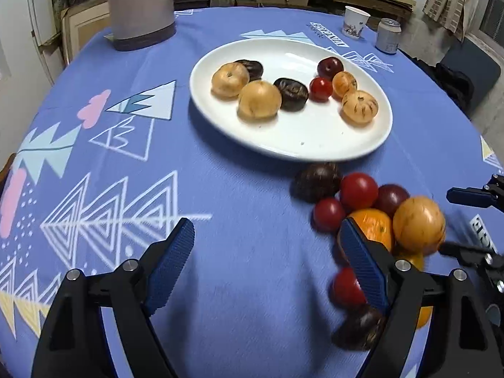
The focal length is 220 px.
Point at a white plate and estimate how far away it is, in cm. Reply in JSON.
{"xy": [315, 133], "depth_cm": 24.1}
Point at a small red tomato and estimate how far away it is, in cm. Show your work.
Location: (327, 212)
Endpoints: (329, 197), (329, 232)
Span in the image = 232 - 197 = 35 px
True span: about 2.8 cm
Depth = focal length * true span / span in the image = 220 * 2.8 / 35 = 17.6 cm
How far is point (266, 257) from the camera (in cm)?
15.9
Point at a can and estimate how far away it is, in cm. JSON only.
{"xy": [389, 29], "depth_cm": 42.9}
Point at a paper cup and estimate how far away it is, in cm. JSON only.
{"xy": [355, 19], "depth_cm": 46.6}
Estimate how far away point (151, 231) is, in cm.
15.9
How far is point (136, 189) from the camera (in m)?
0.180
